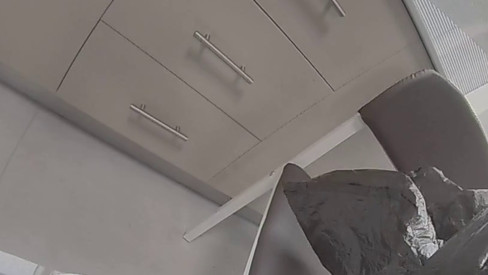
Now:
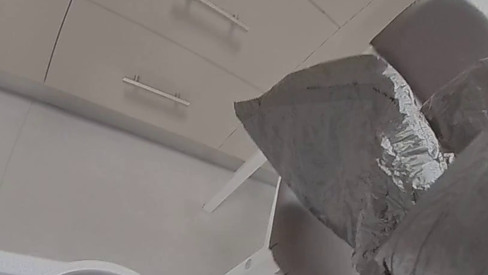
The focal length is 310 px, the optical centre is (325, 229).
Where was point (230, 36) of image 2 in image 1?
[235, 85]
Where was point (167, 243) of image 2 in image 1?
[146, 265]
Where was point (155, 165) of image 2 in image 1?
[145, 188]
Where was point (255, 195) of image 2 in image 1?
[235, 231]
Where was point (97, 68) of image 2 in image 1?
[108, 91]
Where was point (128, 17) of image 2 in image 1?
[145, 51]
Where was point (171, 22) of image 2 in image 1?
[184, 63]
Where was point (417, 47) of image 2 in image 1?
[399, 120]
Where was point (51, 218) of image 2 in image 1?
[41, 223]
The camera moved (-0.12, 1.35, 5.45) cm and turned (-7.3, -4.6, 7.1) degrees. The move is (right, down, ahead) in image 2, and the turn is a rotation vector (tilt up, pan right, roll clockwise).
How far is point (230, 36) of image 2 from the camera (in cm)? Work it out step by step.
Match in image 1: (235, 85)
Lens distortion: too large to triangulate
Depth ~ 52.6 cm
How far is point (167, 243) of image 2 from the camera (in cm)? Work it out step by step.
Match in image 1: (146, 265)
Lens distortion: too large to triangulate
Depth ~ 69.2 cm
